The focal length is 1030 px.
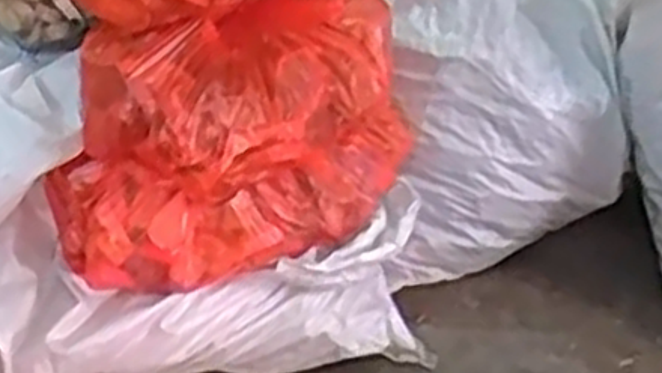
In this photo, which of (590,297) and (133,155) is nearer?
(133,155)

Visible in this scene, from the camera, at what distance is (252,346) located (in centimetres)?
122.5

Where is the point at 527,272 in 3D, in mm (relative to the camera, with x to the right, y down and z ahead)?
(266, 117, 1447)

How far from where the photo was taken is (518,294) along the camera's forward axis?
4.718ft

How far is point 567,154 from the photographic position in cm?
135.4

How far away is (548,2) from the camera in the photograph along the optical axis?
4.586 ft

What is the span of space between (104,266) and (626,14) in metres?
0.739

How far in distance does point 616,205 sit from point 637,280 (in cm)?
12.1

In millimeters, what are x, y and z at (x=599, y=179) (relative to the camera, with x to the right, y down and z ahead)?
(364, -11, 1449)

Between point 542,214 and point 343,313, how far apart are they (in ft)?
1.066

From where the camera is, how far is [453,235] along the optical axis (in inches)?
53.60

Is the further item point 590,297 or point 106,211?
point 590,297

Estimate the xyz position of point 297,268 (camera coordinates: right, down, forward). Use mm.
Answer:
(-39, 92, 1161)

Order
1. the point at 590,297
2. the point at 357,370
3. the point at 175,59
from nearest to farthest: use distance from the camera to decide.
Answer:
the point at 175,59
the point at 357,370
the point at 590,297

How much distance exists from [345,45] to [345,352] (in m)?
0.385

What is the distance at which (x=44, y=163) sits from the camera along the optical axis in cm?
110.0

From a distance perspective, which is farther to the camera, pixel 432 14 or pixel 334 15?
pixel 432 14

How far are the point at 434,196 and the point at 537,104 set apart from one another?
174 mm

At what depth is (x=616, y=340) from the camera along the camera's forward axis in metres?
1.391

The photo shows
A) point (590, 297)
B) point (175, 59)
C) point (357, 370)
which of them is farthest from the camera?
point (590, 297)

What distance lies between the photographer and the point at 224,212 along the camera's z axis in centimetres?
113.4

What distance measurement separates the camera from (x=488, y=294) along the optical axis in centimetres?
143.6

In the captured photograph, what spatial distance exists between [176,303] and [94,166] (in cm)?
18.4
